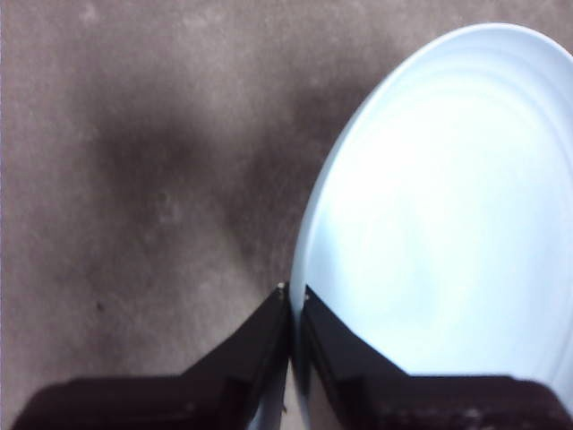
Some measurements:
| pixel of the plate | x=439, y=215 |
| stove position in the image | No stove visible |
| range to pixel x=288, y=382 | 0.242 metres |
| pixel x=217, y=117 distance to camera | 0.278 metres |
